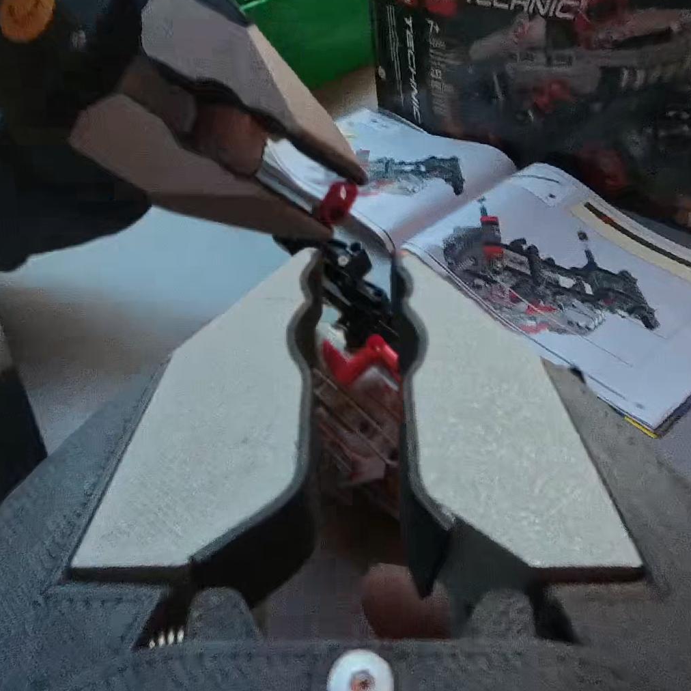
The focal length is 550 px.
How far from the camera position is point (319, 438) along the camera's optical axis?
0.218 m

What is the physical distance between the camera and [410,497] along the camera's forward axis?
7.5 centimetres

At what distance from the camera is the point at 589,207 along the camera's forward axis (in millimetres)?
349

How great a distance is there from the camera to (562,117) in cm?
35.2

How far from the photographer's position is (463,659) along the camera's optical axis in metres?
0.054

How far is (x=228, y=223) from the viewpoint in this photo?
0.184m

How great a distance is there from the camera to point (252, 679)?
53mm

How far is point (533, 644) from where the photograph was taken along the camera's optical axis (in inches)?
2.16

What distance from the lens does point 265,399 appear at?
89mm

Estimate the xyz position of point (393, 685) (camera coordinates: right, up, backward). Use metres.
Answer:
(0.005, -0.031, -0.053)
